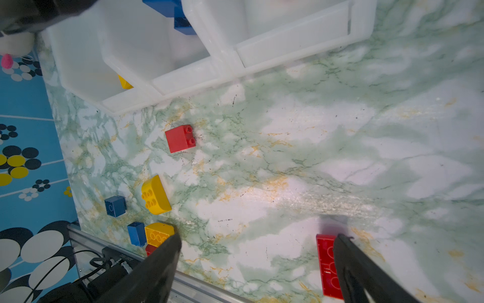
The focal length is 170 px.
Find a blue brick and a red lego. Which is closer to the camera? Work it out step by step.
Blue brick: pixel (137, 226), depth: about 33.3 cm
Red lego: pixel (180, 139), depth: about 24.3 cm
Comparison: 24.3 < 33.3
Closer: red lego
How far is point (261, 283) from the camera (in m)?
0.243
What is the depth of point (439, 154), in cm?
14.3
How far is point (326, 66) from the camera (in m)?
0.167
